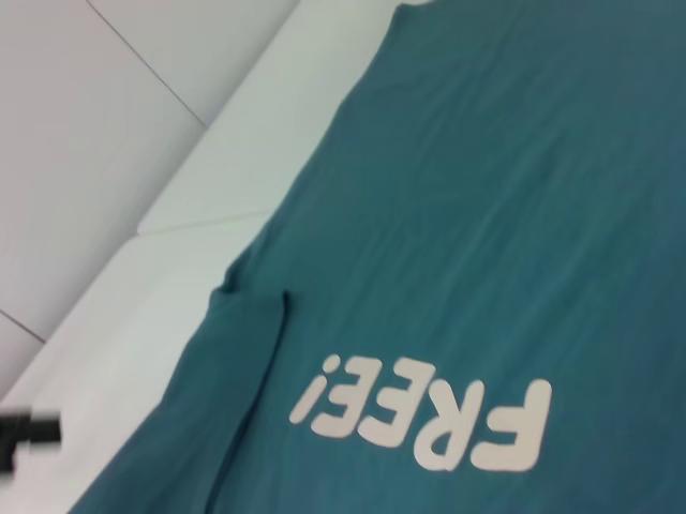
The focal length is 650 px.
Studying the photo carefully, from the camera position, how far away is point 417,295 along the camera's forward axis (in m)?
0.42

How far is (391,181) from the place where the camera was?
1.762 ft

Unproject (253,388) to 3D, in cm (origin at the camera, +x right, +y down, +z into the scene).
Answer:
(-6.8, 9.1, 46.1)

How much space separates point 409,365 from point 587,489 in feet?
0.43

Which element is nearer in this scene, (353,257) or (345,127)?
(353,257)

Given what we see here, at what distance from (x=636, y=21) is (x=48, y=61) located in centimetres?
70.8

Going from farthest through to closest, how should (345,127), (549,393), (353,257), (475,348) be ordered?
1. (345,127)
2. (353,257)
3. (475,348)
4. (549,393)

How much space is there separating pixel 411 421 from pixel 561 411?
85 millimetres

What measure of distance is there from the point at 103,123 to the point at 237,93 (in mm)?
217

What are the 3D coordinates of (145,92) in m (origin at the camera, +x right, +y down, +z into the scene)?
(-0.292, -0.240, 0.938)

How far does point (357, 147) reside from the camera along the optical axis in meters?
0.62

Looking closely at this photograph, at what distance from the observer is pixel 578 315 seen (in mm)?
330

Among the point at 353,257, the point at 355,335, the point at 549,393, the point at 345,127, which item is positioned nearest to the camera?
the point at 549,393

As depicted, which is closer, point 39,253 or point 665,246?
point 665,246

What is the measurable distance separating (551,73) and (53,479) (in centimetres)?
53.0

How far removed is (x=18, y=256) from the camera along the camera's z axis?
2.687 feet

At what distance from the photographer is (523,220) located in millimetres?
405

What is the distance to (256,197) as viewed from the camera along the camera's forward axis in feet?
2.28

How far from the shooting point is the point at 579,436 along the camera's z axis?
28.8cm

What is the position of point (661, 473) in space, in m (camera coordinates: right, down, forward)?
(0.122, 0.084, 0.256)

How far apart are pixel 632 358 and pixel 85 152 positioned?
0.78 metres

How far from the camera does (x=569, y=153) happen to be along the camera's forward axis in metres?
0.42

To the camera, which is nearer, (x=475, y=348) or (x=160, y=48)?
(x=475, y=348)
